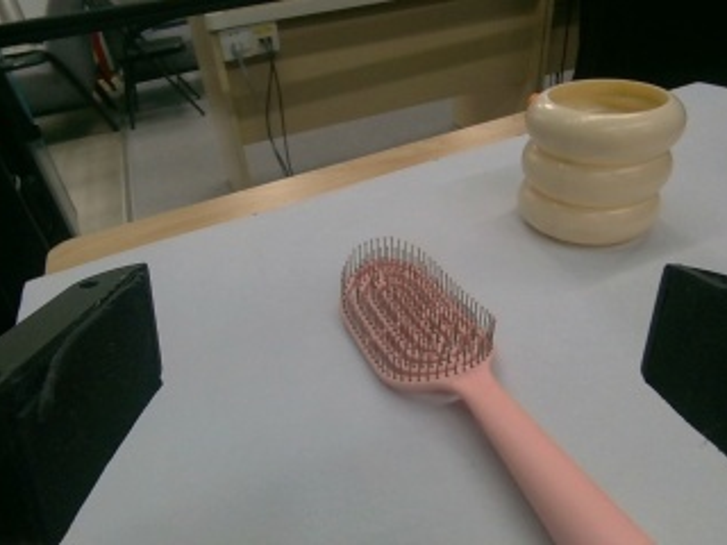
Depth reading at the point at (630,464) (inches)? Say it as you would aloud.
Nine inches
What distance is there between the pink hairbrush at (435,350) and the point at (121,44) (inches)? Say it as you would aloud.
One hundred thirty-five inches
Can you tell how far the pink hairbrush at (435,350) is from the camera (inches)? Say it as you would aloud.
Eleven inches
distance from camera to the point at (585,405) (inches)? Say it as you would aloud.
Ten inches
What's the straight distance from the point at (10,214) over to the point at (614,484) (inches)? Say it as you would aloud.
Fifty-five inches
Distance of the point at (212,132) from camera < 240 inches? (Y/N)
Y
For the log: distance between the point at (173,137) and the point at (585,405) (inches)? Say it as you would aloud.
One hundred fourteen inches
